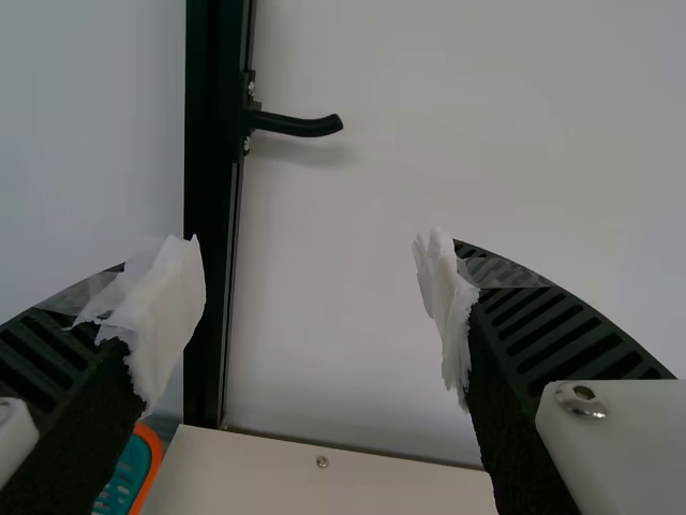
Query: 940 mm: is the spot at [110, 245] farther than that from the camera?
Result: no
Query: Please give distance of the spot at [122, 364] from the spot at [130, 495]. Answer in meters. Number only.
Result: 0.341
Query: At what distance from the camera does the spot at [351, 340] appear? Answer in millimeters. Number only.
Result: 480
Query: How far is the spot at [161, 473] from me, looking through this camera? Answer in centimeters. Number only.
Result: 43.4
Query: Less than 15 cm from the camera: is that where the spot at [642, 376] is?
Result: yes
